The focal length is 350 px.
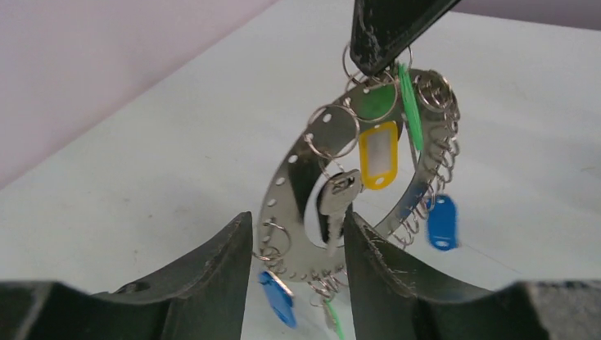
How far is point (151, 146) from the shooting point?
0.510 meters

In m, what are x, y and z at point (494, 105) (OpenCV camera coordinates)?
(0.244, -0.081, 0.442)

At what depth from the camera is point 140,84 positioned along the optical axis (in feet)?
2.024

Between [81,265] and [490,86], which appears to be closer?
[81,265]

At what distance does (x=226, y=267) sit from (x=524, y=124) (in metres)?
0.433

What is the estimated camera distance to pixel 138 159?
0.493 meters

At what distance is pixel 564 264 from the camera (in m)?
0.295

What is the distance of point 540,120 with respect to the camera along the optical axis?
16.17 inches

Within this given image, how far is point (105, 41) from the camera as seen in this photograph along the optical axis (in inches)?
21.63

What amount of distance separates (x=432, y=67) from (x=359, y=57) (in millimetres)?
425

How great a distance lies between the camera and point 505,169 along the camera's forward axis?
1.220ft

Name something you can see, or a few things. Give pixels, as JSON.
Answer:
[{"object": "keyring", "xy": [286, 194]}]

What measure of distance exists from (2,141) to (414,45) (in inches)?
24.62

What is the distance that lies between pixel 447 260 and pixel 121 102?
1.835 feet

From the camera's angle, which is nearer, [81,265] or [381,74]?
[381,74]

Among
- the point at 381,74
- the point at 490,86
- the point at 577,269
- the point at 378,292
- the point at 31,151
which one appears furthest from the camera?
the point at 31,151

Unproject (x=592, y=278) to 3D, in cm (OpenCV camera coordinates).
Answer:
(24.0, 8.9, 28.4)

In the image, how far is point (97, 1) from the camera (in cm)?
52.2
